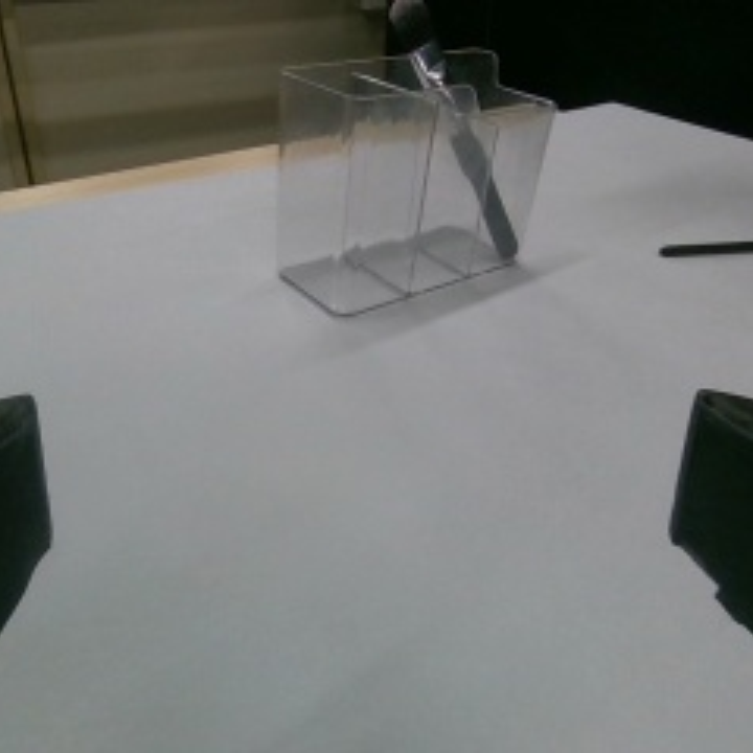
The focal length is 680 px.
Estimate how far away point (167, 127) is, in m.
1.596
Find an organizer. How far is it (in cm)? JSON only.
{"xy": [409, 161], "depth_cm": 29.1}
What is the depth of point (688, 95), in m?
0.969
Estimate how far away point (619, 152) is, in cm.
55.1
